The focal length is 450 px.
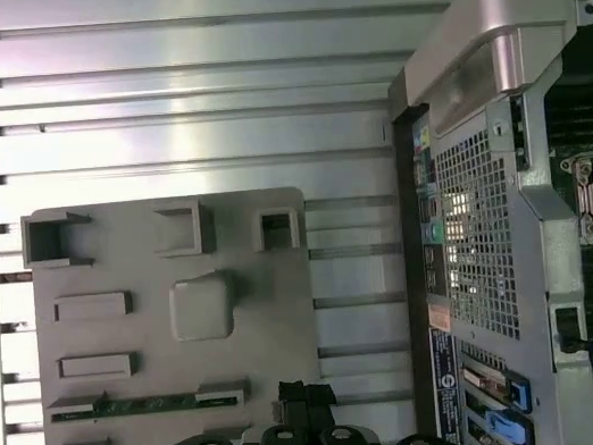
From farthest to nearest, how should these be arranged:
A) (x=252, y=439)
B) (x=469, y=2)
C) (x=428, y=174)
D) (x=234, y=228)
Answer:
(x=234, y=228) → (x=428, y=174) → (x=469, y=2) → (x=252, y=439)

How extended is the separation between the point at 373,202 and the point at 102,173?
22.0cm

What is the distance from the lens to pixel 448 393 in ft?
1.139

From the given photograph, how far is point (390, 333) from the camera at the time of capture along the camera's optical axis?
0.365m

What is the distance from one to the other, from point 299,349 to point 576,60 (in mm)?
291

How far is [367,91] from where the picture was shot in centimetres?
37.5

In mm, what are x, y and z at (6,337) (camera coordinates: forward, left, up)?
(344, 231, -92)

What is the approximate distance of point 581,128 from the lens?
14.35 inches

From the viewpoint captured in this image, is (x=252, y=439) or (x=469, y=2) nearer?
(x=252, y=439)

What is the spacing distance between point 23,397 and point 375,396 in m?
0.281

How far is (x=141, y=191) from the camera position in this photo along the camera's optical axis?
1.170ft

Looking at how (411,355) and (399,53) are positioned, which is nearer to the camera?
(411,355)

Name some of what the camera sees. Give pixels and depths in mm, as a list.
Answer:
- slatted aluminium table (199,66): 367 mm
- tray (244,328): 350 mm

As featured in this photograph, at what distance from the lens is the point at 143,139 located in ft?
1.184

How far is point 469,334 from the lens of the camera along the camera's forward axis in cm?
28.1

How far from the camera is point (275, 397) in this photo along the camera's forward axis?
0.349m

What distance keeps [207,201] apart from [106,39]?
0.522 ft

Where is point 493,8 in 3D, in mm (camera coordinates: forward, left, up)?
(211, -90, 98)
